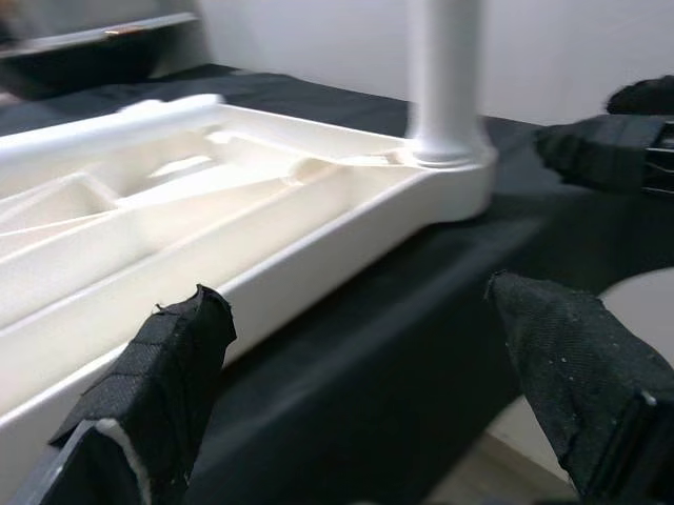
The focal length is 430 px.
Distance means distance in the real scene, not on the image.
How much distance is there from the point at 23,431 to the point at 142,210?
122mm

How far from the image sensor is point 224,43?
0.85 meters

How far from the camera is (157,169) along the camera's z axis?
1.232 feet

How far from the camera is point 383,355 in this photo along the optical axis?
18.7 centimetres

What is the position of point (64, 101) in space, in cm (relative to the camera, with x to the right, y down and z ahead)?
(-52.6, -29.0, 80.9)

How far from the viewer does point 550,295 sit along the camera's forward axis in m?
0.09

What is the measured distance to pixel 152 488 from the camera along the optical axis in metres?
0.07

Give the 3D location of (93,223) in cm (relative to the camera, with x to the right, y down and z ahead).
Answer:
(-12.1, -1.5, 20.9)

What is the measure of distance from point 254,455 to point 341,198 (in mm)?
150

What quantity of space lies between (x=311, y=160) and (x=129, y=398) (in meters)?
0.21

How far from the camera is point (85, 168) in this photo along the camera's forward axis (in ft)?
1.12

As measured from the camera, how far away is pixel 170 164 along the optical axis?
15.11 inches

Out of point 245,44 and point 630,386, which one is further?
point 245,44

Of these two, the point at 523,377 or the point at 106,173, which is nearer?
the point at 523,377

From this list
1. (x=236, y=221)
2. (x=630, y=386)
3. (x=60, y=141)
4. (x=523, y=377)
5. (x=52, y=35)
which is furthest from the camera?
(x=52, y=35)

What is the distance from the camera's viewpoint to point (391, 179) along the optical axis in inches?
9.97

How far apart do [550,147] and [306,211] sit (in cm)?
14.2

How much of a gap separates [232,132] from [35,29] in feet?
2.33

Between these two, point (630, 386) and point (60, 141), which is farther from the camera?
point (60, 141)

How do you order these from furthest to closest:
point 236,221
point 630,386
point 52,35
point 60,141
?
point 52,35, point 60,141, point 236,221, point 630,386

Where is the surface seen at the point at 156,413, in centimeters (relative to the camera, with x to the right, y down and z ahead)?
(-3.0, 2.6, 6.9)

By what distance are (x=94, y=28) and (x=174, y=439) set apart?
950 millimetres

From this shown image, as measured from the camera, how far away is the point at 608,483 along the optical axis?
68 millimetres
